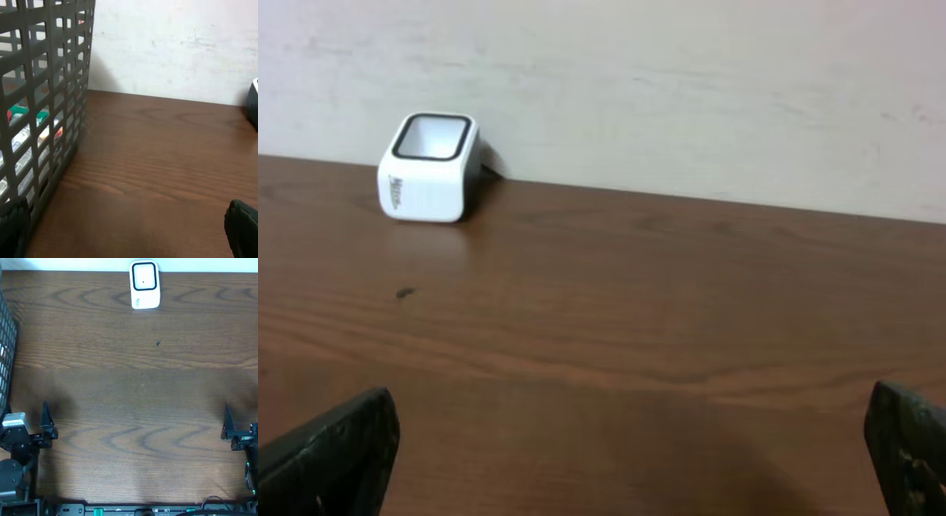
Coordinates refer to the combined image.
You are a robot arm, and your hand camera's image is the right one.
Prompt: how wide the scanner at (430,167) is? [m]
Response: 0.10 meters.

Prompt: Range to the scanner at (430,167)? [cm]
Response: 47 centimeters.

